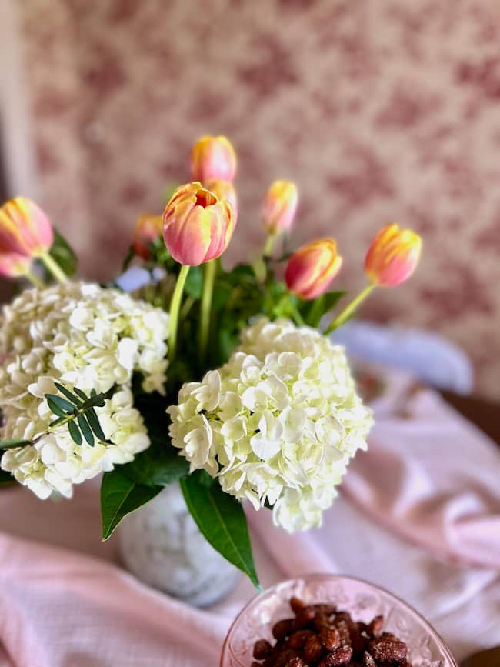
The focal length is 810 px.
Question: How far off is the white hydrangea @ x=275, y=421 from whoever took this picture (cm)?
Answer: 56.8 centimeters

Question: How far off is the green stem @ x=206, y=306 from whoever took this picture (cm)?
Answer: 69.8 centimeters

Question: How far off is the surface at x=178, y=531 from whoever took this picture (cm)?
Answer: 71.7 centimeters

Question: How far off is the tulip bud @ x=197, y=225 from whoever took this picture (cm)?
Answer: 55.7 centimeters

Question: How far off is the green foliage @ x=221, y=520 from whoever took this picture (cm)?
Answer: 62.6 centimeters

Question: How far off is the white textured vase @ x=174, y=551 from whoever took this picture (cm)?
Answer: 72.7 centimeters

